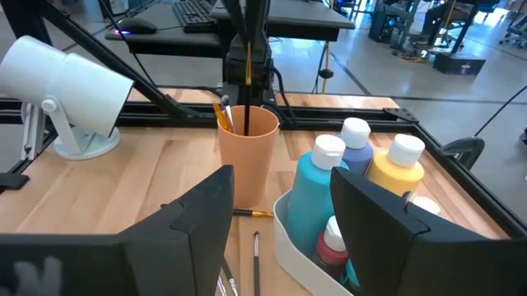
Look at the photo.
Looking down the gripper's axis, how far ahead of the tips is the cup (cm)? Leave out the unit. 20.0
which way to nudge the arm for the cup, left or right left
